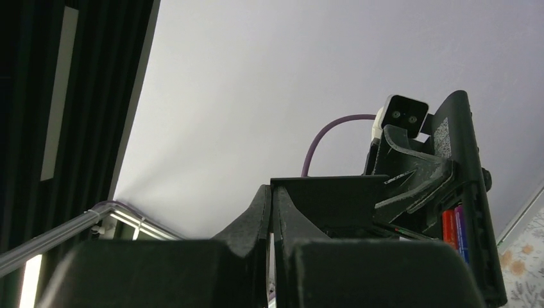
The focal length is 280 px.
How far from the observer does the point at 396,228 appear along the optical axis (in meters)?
0.228

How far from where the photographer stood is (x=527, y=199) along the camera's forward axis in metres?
0.583

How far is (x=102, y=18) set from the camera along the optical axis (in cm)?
181.7

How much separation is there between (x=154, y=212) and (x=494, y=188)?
35.55 inches

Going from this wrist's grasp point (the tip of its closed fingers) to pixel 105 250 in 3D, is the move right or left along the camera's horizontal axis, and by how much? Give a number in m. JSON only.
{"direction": "left", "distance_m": 0.020}

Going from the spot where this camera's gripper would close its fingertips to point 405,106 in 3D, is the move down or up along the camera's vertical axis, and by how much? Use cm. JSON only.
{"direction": "up", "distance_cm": 7.3}

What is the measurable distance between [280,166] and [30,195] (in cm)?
209.9

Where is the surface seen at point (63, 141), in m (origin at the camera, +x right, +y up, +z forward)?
(-1.532, 0.114, 1.995)

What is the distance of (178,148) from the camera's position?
778 millimetres

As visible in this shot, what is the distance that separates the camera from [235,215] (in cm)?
79.3

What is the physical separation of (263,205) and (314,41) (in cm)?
59.1

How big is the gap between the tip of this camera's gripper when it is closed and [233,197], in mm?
648

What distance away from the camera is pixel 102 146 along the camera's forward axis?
2518 mm

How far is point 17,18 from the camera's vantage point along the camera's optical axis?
139.2 cm

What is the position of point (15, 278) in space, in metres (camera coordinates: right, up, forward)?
(-1.865, -0.872, 1.984)

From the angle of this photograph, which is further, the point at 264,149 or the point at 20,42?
the point at 20,42

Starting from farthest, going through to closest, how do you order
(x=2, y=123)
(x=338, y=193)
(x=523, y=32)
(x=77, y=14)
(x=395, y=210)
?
1. (x=77, y=14)
2. (x=2, y=123)
3. (x=523, y=32)
4. (x=395, y=210)
5. (x=338, y=193)

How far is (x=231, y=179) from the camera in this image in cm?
76.6

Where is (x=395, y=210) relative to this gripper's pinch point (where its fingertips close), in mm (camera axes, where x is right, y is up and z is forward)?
(92, -22, 60)

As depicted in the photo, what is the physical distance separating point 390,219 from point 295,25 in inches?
20.98

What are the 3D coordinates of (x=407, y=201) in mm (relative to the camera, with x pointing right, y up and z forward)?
(95, -32, 197)

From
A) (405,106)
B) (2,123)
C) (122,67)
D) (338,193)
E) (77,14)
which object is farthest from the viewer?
(122,67)

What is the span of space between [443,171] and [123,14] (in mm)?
2432

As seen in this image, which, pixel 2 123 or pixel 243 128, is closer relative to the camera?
pixel 243 128

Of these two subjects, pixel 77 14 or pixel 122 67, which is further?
pixel 122 67

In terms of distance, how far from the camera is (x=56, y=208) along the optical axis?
88.27 inches

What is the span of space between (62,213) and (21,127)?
98.5cm
